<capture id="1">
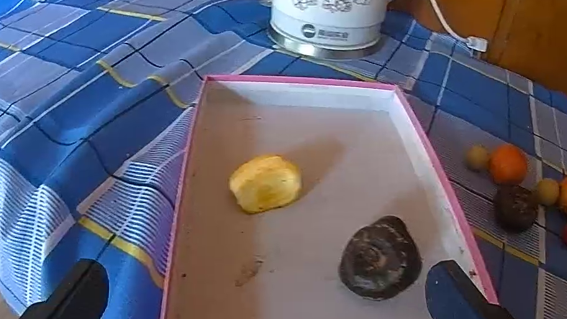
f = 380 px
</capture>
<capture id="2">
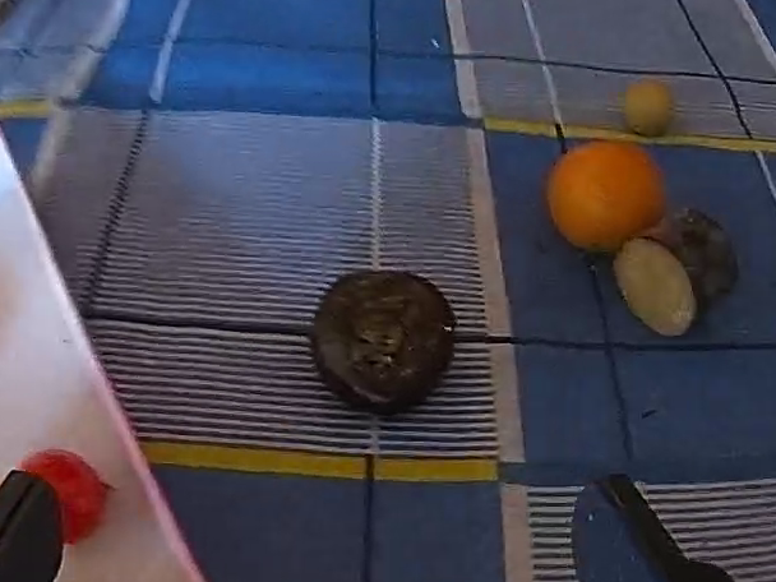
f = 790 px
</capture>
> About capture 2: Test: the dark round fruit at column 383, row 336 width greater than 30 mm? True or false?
true
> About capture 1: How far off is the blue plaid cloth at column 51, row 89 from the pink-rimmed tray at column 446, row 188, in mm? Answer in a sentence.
The pink-rimmed tray at column 446, row 188 and the blue plaid cloth at column 51, row 89 are 403 mm apart.
